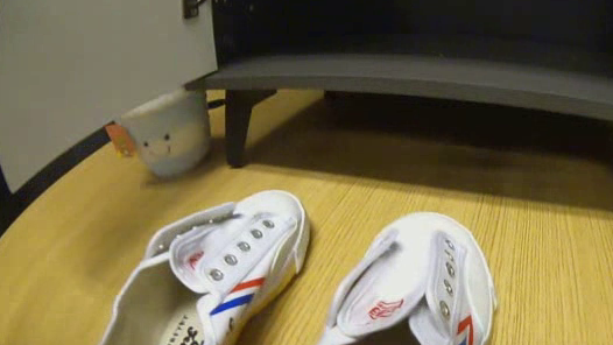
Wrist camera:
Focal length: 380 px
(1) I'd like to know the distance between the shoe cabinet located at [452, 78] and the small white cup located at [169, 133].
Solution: Close to 322 mm.
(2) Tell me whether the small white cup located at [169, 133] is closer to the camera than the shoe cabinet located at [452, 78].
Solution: Nope
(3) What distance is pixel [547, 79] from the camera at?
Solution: Estimated at 251 mm.
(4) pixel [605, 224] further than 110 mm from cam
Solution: Yep
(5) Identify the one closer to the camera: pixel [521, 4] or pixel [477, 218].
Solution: Pixel [477, 218] is closest.
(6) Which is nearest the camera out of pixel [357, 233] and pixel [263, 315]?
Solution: That's pixel [263, 315].
